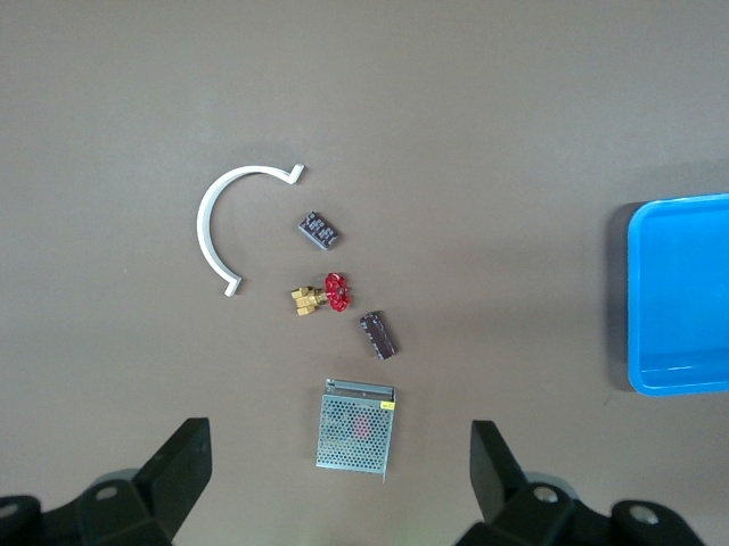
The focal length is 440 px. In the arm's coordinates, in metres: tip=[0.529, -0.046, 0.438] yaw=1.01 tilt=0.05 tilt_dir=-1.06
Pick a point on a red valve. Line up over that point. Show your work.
Red valve: at (335, 284)
Spot straight below the gripper: (368, 280)
Gap right in the picture ≈ -0.042 m
Gap up in the picture ≈ -0.001 m
Picture right, in the arm's axes = (cos(yaw), sin(yaw)) = (cos(1.01), sin(1.01)) = (0.532, 0.847)
Picture up, in the arm's axes = (-sin(yaw), cos(yaw)) = (-0.847, 0.532)
Move = gap right × picture right + gap up × picture up = -0.042 × (0.532, 0.847) + (-0.001) × (-0.847, 0.532) = (-0.021, -0.036) m
Target = tip + move = (0.529, -0.046) + (-0.021, -0.036) = (0.508, -0.082) m
Distance to move = √((-0.021)² + (-0.036)²) = 0.042 m
Lined up already (within 0.02 m)? 0.042 ≥ 0.02, so no
